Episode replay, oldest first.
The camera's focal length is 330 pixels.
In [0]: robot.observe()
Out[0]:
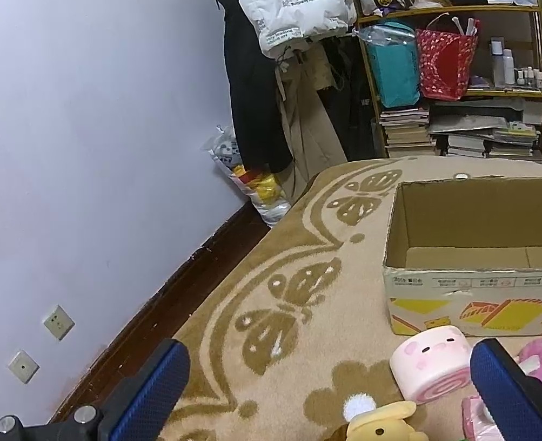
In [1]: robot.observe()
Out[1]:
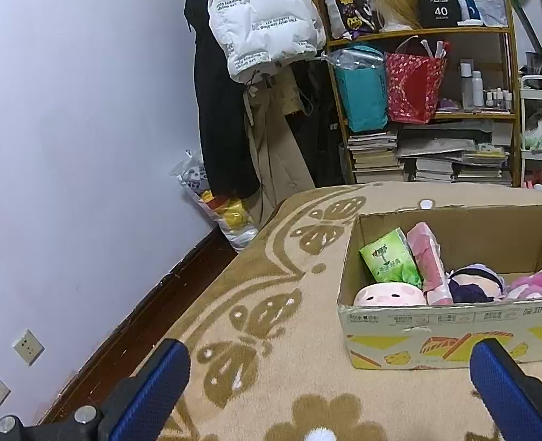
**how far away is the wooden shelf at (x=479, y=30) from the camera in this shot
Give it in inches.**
Approximately 33.0 inches.

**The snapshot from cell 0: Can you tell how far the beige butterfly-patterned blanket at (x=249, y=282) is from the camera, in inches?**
Approximately 20.5 inches.

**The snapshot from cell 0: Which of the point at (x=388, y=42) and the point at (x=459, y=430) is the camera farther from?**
Farther: the point at (x=388, y=42)

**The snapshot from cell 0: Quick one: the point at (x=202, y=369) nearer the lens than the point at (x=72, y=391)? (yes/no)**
Yes

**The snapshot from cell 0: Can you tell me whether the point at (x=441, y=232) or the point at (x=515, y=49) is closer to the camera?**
It's the point at (x=441, y=232).

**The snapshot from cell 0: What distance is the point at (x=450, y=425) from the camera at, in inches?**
Depth: 9.0 inches.

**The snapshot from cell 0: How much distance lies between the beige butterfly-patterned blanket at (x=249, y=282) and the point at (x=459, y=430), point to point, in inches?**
roughly 14.6 inches

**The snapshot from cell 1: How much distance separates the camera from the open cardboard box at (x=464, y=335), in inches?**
Somewhere near 9.9 inches.

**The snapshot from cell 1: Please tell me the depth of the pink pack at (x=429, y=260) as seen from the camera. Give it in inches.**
I'd estimate 12.3 inches.

